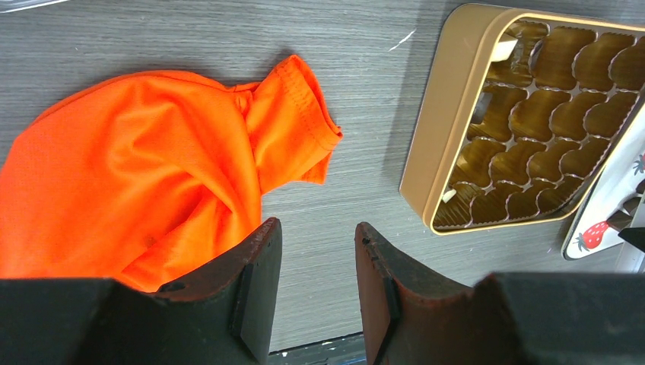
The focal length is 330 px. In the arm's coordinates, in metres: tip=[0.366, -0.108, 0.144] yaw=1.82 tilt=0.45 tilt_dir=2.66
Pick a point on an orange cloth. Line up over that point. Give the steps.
Orange cloth: at (144, 165)
Where the gripper would land: (272, 136)
Offset right in the picture ≈ -0.089 m
Offset up in the picture ≈ -0.010 m
Picture right, in the arm's axes = (cos(yaw), sin(yaw)) = (cos(1.82), sin(1.82)) = (-0.247, 0.969)
Picture up, in the arm's axes = (-sin(yaw), cos(yaw)) = (-0.969, -0.247)
Move = offset right × picture right + offset up × picture up = -0.089 × (-0.247, 0.969) + (-0.010) × (-0.969, -0.247) = (0.032, -0.084) m
New position = tip + move = (0.366, -0.108) + (0.032, -0.084) = (0.398, -0.192) m
Distance to move = √(0.032² + (-0.084)²) = 0.090 m
Lined up before the move (within 0.02 m)? 0.090 ≥ 0.02, so no
